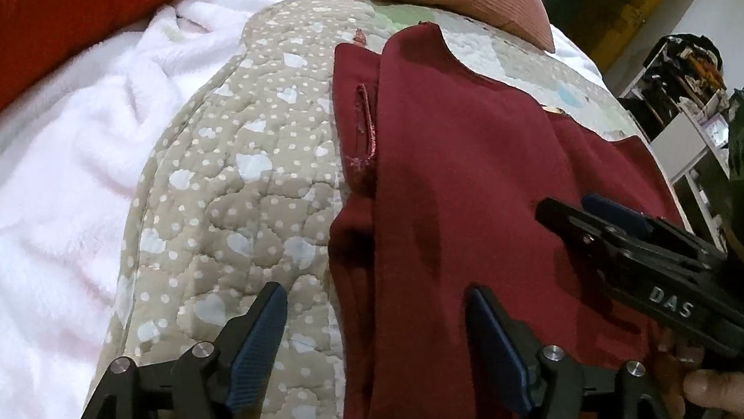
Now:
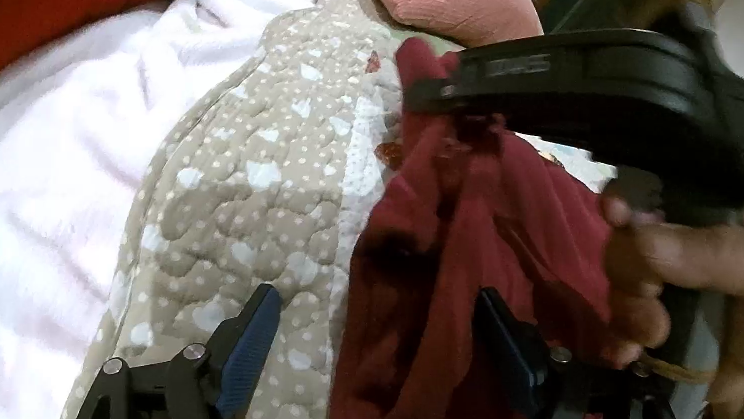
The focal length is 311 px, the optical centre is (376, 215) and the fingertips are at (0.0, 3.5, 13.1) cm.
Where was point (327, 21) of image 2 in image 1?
[308, 9]
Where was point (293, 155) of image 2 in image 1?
[282, 142]
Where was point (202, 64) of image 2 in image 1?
[187, 71]
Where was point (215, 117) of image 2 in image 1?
[201, 118]
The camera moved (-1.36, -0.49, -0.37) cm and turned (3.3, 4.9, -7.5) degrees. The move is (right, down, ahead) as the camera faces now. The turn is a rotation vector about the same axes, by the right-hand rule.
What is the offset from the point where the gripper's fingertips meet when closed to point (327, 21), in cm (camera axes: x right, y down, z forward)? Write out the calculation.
Same point in image 1: (308, 9)
Lens distortion: large, but it mostly cancels out here
Corrected for the turn = (308, 9) rotated by (-3.3, -4.9, 7.5) degrees = (309, 22)
Disparity in x = 309 − 327 = -18 px
Pixels from centre = 309 − 376 = -67 px
Depth = (focal length × move right − pixels from centre × move ahead) / disparity = (311 × (-1.36) − (-67) × (-0.37)) / (-18) = (-422.96 − 24.79) / (-18) = -447.75 / (-18) = 24.9 cm
Right of the camera ≈ -4.6 cm
Down from the camera ≈ -18.2 cm
From the fingertips = (right, down, depth) − fingertips = (-4.6, -18.2, 24.9) − (0.0, 3.5, 13.1) = (-4.6, -21.7, 11.8) cm
Between the fingers? no
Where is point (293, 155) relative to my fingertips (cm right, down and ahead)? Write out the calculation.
Same point in image 1: (282, 142)
Lens distortion: small
Corrected for the turn = (282, 142) rotated by (-3.3, -4.9, 7.5) degrees = (263, 145)
Disparity in x = 263 − 293 = -30 px
Pixels from centre = 263 − 376 = -113 px
Depth = (focal length × move right − pixels from centre × move ahead) / disparity = (311 × (-1.36) − (-113) × (-0.37)) / (-30) = (-422.96 − 41.81) / (-30) = -464.77 / (-30) = 15.5 cm
Right of the camera ≈ -4.3 cm
Down from the camera ≈ -3.1 cm
From the fingertips = (right, down, depth) − fingertips = (-4.3, -3.1, 15.5) − (0.0, 3.5, 13.1) = (-4.3, -6.6, 2.4) cm
Between the fingers? no
